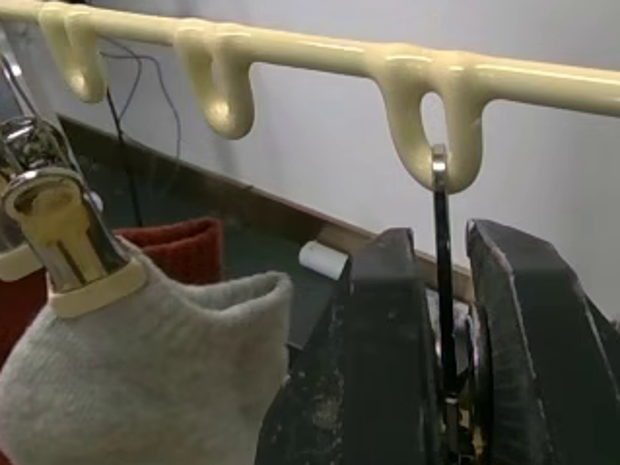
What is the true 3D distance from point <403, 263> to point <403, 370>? 18 millimetres
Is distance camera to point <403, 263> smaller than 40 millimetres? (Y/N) N
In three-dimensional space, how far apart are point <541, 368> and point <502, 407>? 9 millimetres
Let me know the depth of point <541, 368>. 68 millimetres
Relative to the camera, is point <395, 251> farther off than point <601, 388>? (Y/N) Y
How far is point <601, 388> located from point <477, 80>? 43 millimetres
